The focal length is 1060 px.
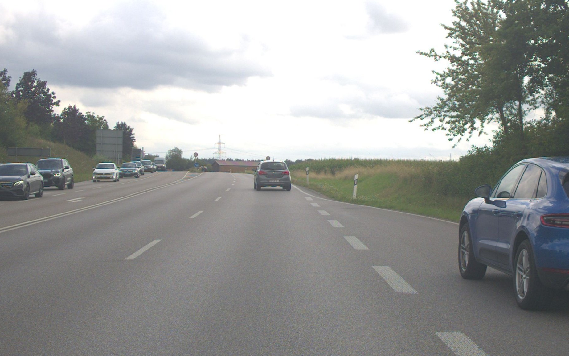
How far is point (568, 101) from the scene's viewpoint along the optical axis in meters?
36.4

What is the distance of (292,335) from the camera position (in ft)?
30.4

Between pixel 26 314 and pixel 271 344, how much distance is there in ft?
9.66

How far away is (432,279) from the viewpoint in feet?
44.7

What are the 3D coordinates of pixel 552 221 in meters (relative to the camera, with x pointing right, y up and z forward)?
(2.61, -0.42, 10.28)

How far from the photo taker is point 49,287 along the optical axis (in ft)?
41.3

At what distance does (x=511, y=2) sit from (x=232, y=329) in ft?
98.7

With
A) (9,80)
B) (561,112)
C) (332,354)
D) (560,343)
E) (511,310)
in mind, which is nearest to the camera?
(332,354)

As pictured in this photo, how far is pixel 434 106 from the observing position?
1730 inches

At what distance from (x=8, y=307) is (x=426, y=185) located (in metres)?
35.2

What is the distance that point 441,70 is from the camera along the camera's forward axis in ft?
140

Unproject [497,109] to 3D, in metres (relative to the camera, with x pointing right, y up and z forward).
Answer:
(7.76, 2.46, 38.43)

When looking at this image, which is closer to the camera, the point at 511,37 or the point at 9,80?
the point at 511,37

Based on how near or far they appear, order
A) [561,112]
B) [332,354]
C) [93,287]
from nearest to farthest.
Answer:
[332,354], [93,287], [561,112]

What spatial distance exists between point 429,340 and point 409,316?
1474mm

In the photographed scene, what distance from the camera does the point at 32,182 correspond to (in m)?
41.9

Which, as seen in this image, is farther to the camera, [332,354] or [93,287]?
[93,287]

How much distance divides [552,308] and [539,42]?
27.4 m

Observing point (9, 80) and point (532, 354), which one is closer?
point (532, 354)

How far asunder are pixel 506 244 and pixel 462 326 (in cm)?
270

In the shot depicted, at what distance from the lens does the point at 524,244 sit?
11.5m

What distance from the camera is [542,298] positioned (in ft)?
34.2

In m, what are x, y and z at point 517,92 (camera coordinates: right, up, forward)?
(8.40, 3.08, 38.10)
